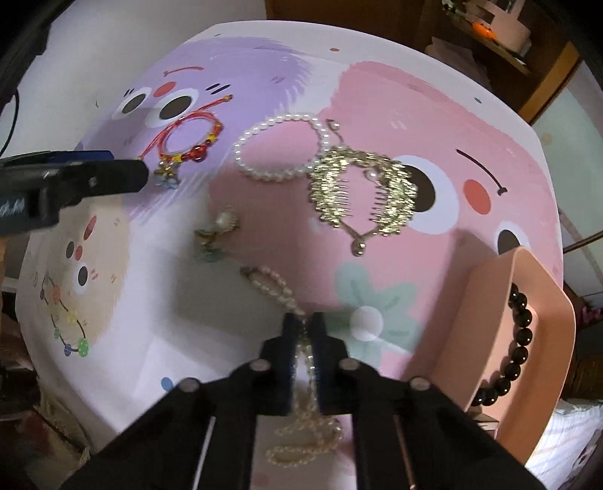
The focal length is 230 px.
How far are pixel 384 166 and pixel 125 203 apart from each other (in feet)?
0.695

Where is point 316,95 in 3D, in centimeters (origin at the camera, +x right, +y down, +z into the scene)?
(1.4, -15.4, 17.7)

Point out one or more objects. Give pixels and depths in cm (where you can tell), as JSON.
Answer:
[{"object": "black bead bracelet", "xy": [520, 339]}, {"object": "gold hair comb", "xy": [361, 188], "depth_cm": 15.1}, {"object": "peach-coloured tray", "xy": [527, 301]}]

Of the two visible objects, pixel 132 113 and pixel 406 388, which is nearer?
pixel 406 388

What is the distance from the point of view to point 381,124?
168 millimetres

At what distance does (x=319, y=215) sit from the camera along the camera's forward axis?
0.146m

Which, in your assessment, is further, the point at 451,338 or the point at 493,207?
the point at 493,207

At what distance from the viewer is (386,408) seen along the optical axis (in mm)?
55

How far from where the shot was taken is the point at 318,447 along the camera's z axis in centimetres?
10.9

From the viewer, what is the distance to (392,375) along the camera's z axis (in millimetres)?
121

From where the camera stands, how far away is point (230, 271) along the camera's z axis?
0.450 feet

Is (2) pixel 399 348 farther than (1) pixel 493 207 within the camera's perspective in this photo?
No

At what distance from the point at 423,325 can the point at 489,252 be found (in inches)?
3.47

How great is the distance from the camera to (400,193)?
0.475 ft

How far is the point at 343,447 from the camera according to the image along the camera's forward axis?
0.109 meters

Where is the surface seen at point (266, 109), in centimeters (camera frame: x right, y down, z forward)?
(-3.2, -13.3, 17.2)

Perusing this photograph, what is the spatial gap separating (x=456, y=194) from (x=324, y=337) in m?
0.154

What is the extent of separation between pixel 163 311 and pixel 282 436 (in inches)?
4.36
